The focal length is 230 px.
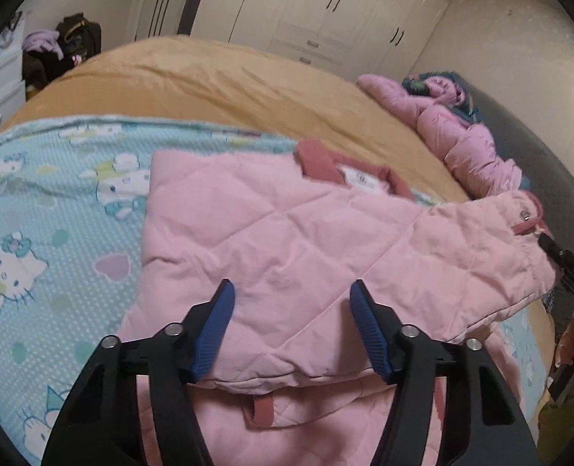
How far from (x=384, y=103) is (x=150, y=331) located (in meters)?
1.487

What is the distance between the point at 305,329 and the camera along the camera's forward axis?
116 mm

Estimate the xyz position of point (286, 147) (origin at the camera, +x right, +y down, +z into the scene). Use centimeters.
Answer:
(-0.1, -13.6, 35.5)

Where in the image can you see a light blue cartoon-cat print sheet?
(56, 222)

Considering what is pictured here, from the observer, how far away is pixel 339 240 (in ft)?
0.514

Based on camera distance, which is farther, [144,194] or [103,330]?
[144,194]

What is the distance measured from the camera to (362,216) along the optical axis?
176mm

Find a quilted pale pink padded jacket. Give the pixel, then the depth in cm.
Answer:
[291, 245], 14.9 cm

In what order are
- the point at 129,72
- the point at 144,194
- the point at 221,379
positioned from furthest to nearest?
the point at 129,72, the point at 144,194, the point at 221,379

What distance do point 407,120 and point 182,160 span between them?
1311 mm

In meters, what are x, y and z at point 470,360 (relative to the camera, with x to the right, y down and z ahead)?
(0.062, 0.044, 0.051)

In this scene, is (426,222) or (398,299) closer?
(398,299)

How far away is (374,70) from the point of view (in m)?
2.019

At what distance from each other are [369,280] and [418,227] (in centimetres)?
7.9

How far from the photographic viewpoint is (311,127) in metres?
0.473

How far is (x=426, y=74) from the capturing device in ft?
3.642

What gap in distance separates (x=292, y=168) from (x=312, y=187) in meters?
0.098

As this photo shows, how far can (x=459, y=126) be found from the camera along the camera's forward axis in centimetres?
80.1

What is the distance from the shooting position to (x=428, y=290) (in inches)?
5.38
